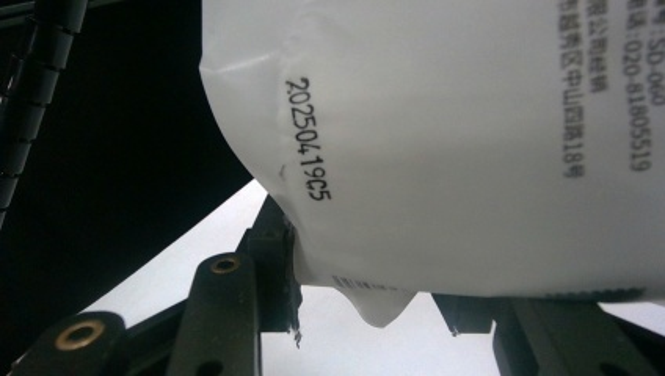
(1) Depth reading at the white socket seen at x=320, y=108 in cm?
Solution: This image doesn't seem to have a white socket in it.
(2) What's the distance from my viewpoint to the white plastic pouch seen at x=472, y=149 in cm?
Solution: 5.6 cm
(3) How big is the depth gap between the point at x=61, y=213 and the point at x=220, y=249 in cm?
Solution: 38.2 cm
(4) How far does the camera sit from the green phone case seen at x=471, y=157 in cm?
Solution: I can't answer that: there isn't a green phone case in the photo.
